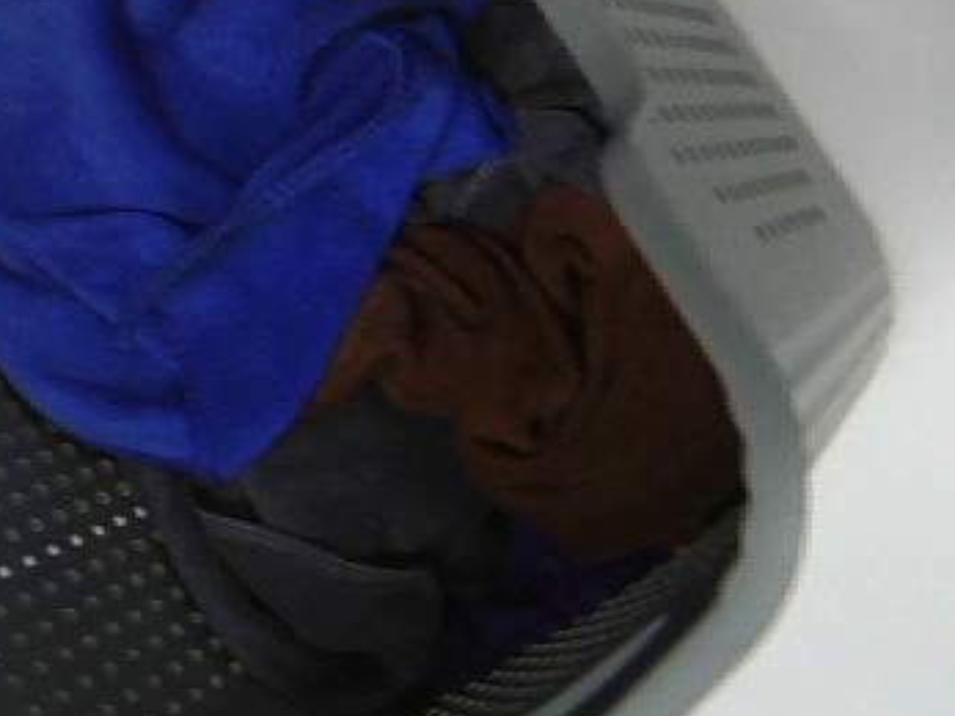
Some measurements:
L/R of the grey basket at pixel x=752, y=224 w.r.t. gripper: right
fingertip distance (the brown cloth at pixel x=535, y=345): 28.1 cm
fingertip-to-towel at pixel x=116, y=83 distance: 32.6 cm
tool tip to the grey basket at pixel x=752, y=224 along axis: 17.2 cm
